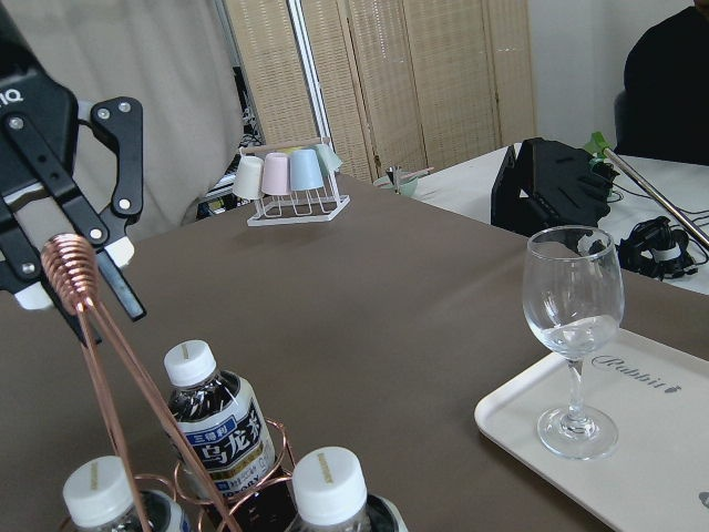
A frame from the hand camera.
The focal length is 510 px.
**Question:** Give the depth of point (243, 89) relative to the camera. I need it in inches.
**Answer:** 83in

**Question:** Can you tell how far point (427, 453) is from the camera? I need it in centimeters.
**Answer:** 50cm

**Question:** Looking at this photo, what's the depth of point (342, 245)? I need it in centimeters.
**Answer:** 102cm

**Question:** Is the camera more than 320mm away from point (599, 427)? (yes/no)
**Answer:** yes

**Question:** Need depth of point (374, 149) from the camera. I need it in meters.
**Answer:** 2.00m

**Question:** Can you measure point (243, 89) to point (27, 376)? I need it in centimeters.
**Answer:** 157cm

